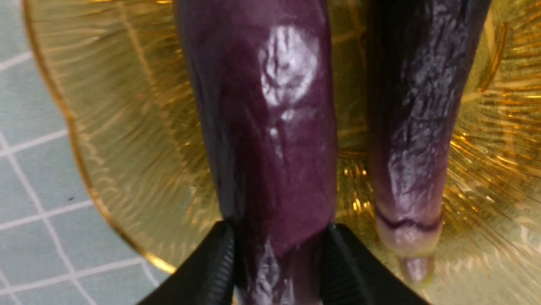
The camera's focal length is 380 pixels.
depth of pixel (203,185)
18.7 cm
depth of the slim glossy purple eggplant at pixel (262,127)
8.9 cm
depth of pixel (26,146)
20.5 cm
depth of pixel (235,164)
9.4 cm
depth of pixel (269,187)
9.3 cm
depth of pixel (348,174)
17.6 cm
